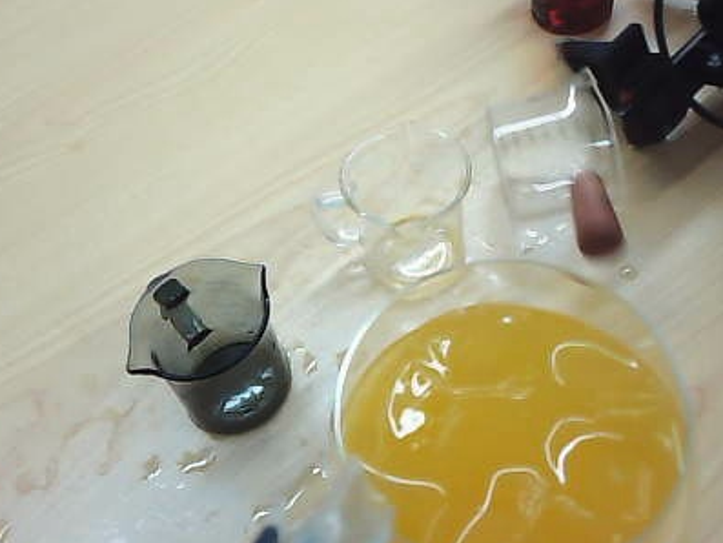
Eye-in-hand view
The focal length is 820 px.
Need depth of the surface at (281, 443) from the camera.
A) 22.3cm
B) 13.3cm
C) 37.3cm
C)
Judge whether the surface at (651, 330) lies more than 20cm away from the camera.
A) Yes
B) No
A)
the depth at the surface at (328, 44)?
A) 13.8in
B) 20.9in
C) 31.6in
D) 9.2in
B)
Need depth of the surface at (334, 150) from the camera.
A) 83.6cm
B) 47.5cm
B)
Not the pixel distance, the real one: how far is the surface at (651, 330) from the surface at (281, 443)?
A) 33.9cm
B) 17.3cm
B)
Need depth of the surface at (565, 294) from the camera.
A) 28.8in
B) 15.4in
B)
